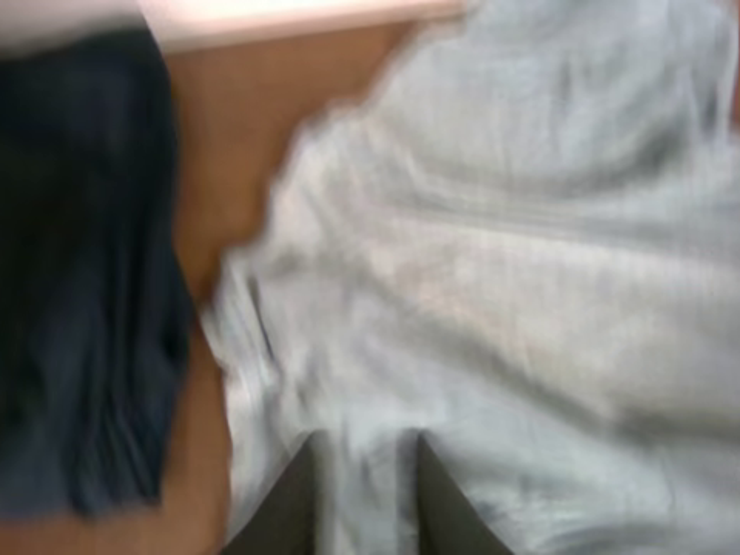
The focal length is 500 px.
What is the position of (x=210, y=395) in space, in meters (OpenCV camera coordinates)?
(-0.086, 0.063, 0.268)

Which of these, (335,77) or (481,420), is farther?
(335,77)

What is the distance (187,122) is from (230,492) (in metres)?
0.21

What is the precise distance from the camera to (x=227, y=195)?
28.7cm

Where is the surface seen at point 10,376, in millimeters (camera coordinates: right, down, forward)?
(-161, 45, 222)

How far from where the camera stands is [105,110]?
25.1cm

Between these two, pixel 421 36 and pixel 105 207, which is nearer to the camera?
pixel 105 207

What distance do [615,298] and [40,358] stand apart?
28.7cm

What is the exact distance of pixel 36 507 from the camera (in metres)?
0.24

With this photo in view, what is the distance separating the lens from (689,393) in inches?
10.06

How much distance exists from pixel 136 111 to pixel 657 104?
0.938 feet

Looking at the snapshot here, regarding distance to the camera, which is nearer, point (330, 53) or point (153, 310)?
point (153, 310)

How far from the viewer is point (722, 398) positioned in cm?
25.4

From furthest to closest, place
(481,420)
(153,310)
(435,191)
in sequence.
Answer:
(435,191)
(481,420)
(153,310)

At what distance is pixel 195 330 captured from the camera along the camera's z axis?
271mm

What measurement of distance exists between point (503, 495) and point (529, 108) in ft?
0.69

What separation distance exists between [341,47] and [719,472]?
30.9cm

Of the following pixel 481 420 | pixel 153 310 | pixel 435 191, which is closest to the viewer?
pixel 153 310

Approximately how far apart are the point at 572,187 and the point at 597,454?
0.14 m

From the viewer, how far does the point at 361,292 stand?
0.893 ft

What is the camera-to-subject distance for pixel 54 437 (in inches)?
9.18

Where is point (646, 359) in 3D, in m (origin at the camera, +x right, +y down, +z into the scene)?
(0.144, 0.043, 0.260)

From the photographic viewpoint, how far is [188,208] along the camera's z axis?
0.29 metres
